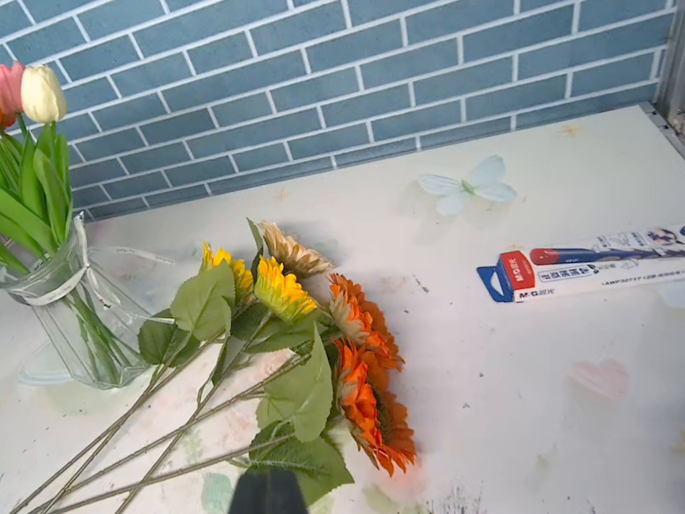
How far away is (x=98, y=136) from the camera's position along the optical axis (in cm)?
65.8

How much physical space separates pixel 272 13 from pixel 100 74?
0.264 meters

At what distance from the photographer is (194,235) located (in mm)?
646

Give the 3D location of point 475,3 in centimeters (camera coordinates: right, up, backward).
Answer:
(14.9, 27.7, -55.4)

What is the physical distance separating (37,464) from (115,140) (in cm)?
44.3

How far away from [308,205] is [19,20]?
461 millimetres

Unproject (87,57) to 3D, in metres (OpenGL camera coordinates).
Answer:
(-0.358, 0.263, -0.571)

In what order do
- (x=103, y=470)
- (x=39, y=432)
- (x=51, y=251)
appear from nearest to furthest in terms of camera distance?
(x=51, y=251), (x=103, y=470), (x=39, y=432)

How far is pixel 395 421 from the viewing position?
0.411 m

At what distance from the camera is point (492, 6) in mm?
557

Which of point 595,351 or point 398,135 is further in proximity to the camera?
point 398,135

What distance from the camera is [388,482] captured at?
394 millimetres

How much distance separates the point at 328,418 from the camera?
413 millimetres

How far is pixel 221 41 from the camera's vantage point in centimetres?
57.6

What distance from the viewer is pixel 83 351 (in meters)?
0.446

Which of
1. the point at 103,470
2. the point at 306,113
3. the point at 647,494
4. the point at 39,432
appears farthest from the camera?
the point at 306,113

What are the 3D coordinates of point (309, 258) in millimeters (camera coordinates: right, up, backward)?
(-39, -1, -499)

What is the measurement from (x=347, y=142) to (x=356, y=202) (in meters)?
0.113

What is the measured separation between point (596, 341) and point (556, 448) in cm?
10.1

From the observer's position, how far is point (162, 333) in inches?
19.18

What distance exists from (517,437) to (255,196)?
441mm

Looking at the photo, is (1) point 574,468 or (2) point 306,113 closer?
(1) point 574,468

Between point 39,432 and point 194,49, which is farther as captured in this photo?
point 194,49
